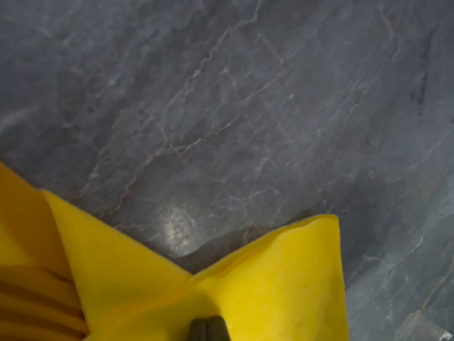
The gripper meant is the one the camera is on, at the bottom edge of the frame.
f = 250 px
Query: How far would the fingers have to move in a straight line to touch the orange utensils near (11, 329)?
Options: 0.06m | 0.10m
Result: 0.06m
